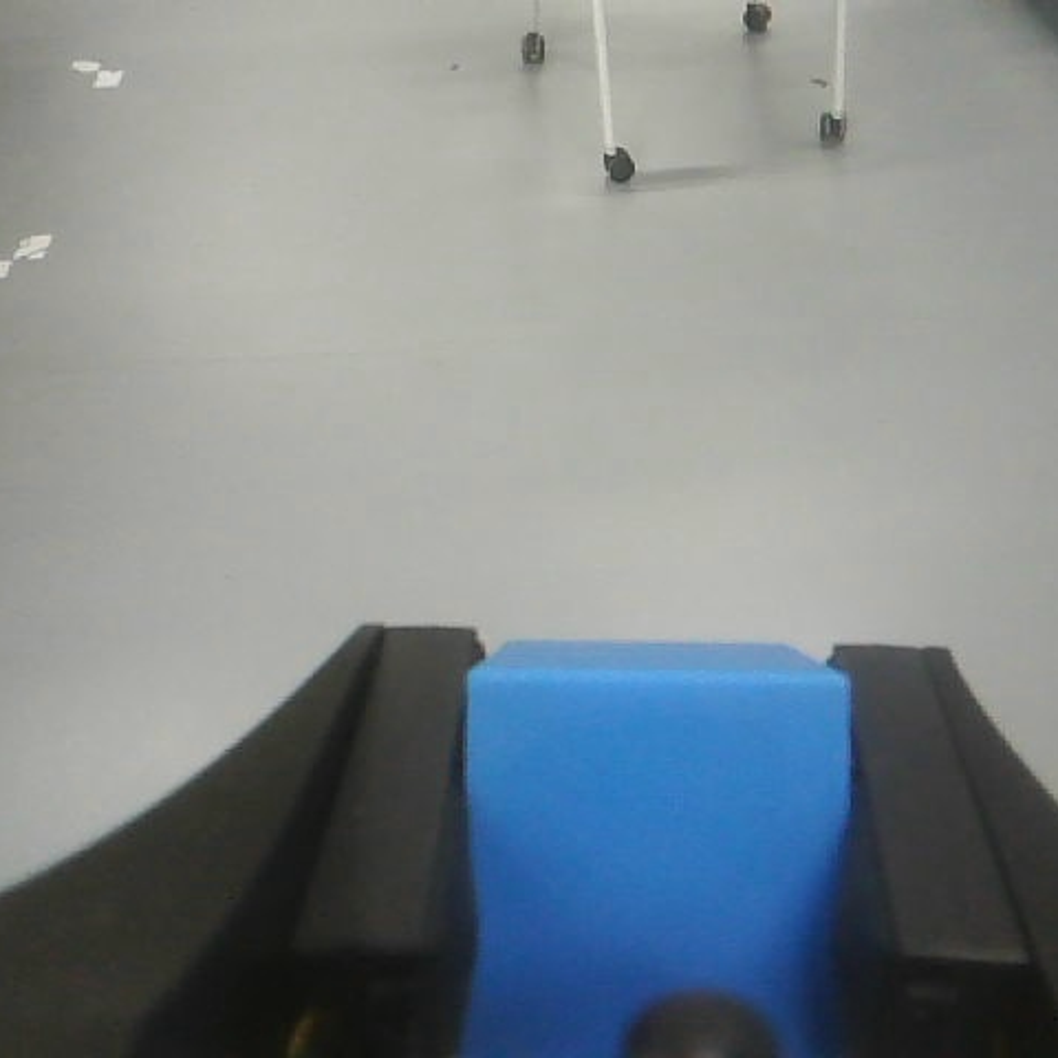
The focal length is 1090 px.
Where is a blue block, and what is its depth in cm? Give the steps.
Location: (660, 783)
Edges: (473, 849), (839, 854)
Span in the image = sqrt((839 - 473)**2 + (854 - 849)**2) = 366 px
Physical span ~ 3.8 cm
Depth = focal length * physical span / span in the image = 1090 * 3.8 / 366 = 11.3 cm
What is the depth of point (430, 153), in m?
2.01
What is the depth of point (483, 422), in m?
1.55
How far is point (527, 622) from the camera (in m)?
1.32
